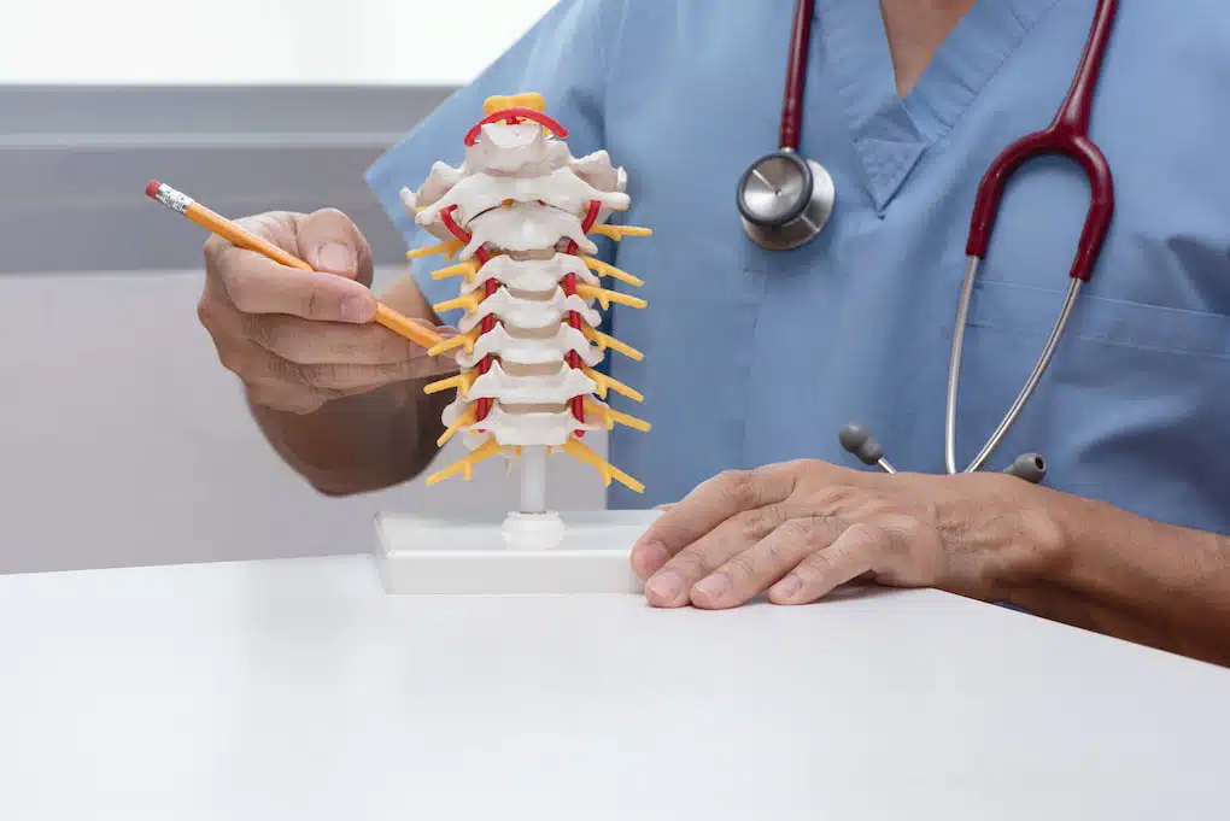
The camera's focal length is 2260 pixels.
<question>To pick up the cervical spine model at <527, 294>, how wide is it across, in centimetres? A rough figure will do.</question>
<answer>~8 cm.</answer>
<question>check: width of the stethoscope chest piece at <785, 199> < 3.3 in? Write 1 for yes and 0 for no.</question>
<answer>1</answer>
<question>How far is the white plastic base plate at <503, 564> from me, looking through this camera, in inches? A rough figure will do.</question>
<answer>~36 in.</answer>
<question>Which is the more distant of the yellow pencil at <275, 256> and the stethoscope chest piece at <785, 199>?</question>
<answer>The stethoscope chest piece.</answer>
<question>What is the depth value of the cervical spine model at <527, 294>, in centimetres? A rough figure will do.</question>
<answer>~95 cm.</answer>
